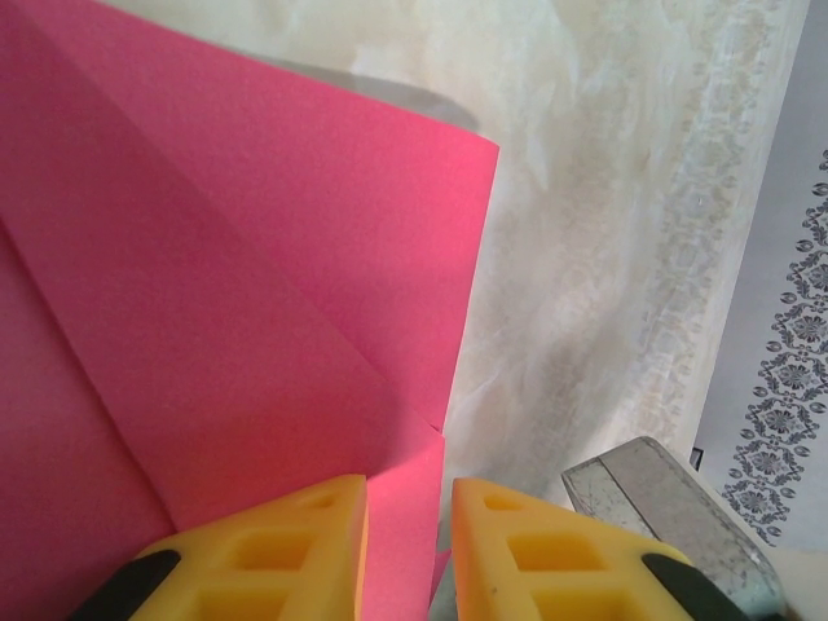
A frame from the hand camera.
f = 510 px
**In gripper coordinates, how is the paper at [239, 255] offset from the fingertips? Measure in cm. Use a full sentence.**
I can touch the paper at [239, 255] with my fingertips by moving 2.2 cm left, 5.1 cm up and 0.9 cm back.

